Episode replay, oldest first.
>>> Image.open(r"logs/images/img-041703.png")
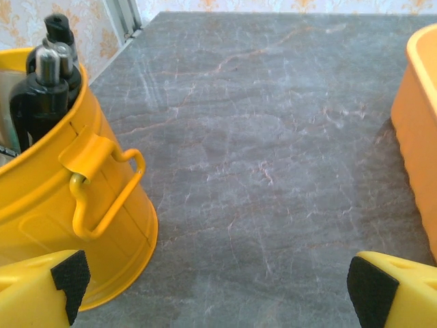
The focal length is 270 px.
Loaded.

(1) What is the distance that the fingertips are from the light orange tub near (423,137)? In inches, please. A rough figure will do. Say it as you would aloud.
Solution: Six inches.
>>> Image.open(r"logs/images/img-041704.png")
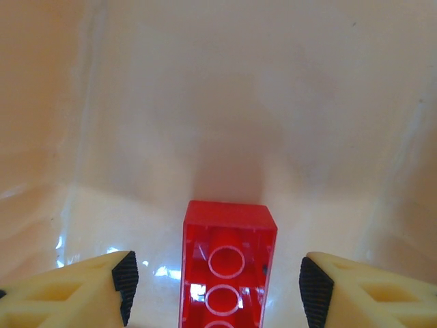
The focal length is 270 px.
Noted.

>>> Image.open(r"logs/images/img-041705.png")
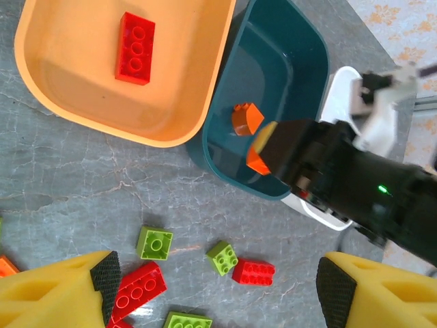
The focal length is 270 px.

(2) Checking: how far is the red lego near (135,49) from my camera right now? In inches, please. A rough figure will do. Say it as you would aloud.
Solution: Eleven inches.
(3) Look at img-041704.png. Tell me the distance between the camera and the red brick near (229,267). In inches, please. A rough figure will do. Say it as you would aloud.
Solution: Four inches.
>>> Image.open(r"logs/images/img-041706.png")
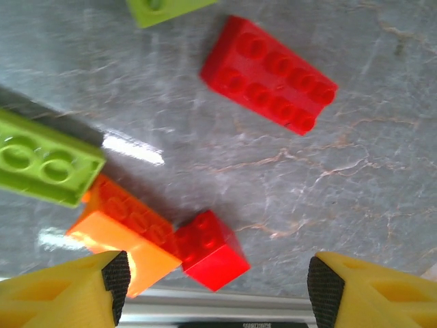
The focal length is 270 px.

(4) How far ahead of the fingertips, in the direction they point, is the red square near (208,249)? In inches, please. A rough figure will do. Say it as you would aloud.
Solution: Two inches.
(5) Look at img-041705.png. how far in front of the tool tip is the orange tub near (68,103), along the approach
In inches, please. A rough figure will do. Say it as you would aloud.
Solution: Seven inches.
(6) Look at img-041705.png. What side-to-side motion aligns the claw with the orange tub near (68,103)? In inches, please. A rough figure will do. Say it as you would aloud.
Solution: Left by six inches.
